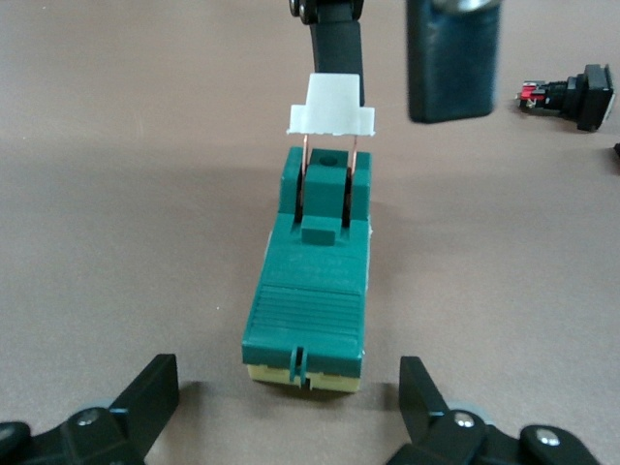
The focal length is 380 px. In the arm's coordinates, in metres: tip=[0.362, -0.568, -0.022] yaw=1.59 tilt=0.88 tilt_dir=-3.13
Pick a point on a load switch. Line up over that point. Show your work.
Load switch: at (310, 280)
Going straight down, the gripper lands at: (289, 378)
Gap right in the image ≈ 0.009 m
Gap up in the image ≈ 0.023 m
Image right, in the arm's axes = (cos(yaw), sin(yaw)) = (cos(1.59), sin(1.59)) = (-0.019, 1.000)
Image up, in the arm's axes = (-sin(yaw), cos(yaw)) = (-1.000, -0.019)
Move = gap right × image right + gap up × image up = 0.009 × (-0.019, 1.000) + 0.023 × (-1.000, -0.019) = (-0.023, 0.009) m
Goal = tip + move = (0.362, -0.568) + (-0.023, 0.009) = (0.339, -0.559) m
Distance to move = √((-0.023)² + 0.009²) = 0.025 m
Lined up to begin with (within 0.02 m)? 0.025 ≥ 0.02, so no
